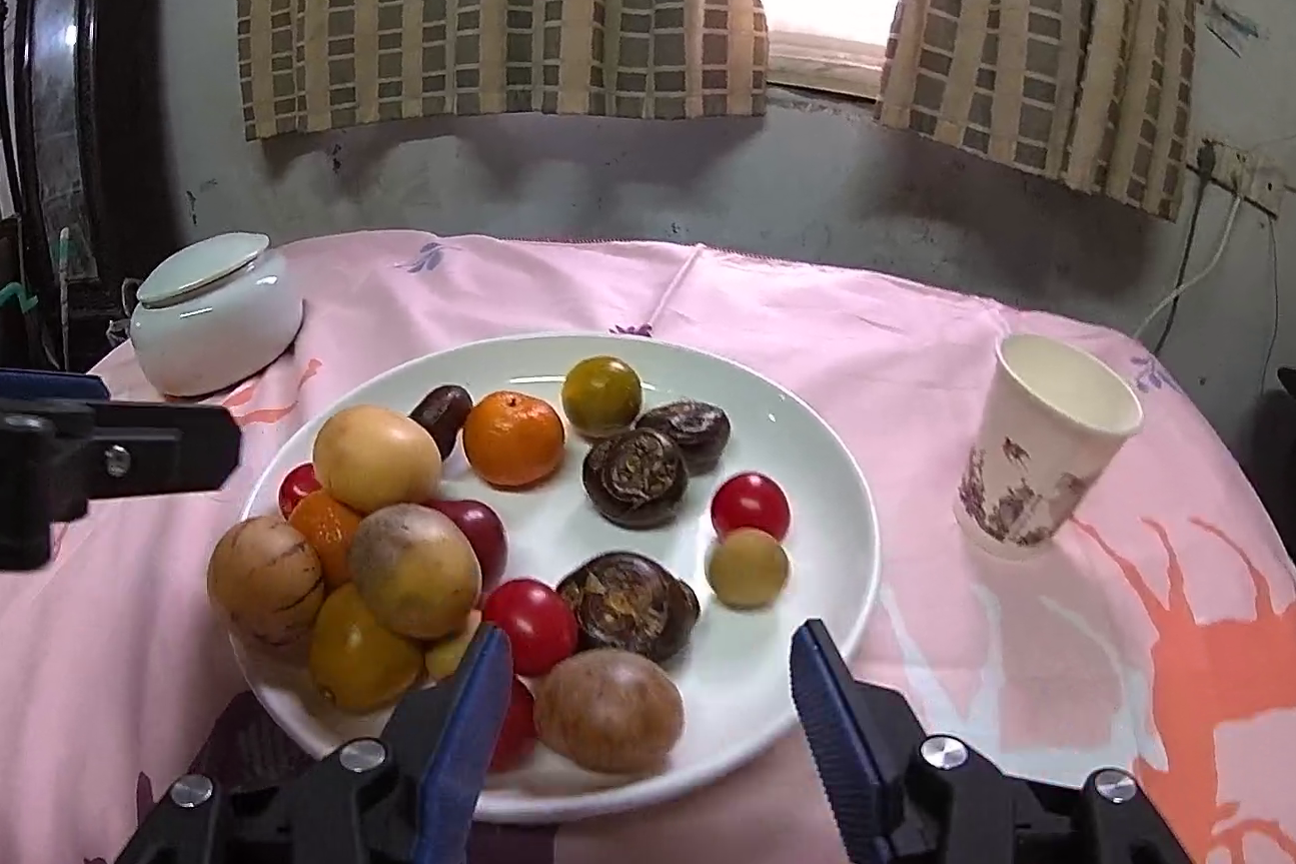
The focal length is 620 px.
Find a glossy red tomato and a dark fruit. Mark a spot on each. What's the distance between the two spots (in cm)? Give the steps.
Glossy red tomato: pixel (749, 500), depth ≈ 23.2 cm
Dark fruit: pixel (637, 478), depth ≈ 24.6 cm
Offset in the image plane ≈ 4.3 cm
Depth offset = 24.6 - 23.2 = 1.4 cm
Distance = sqrt(offset in the image plane^2 + depth offset^2) = sqrt(4.3^2 + 1.4^2) = 4.5 cm
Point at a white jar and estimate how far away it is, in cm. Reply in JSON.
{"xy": [220, 310], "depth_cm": 31.7}
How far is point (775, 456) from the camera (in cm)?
27.4
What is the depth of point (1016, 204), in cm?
74.7
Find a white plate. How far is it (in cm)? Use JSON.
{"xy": [732, 676], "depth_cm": 19.7}
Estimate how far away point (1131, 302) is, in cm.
76.6
